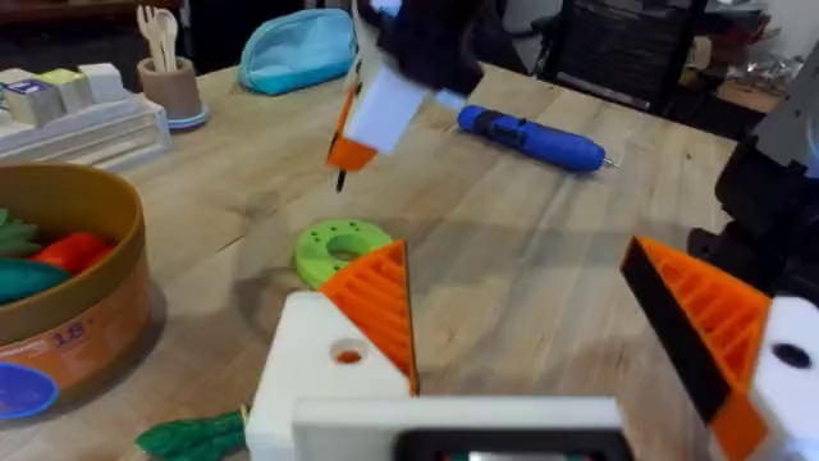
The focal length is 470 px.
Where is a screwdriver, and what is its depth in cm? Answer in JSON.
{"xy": [570, 151], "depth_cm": 60.4}
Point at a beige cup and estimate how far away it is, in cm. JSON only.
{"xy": [169, 87], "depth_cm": 52.5}
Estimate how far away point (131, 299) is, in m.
0.277
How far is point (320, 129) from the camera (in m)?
0.617
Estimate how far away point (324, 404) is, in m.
0.104
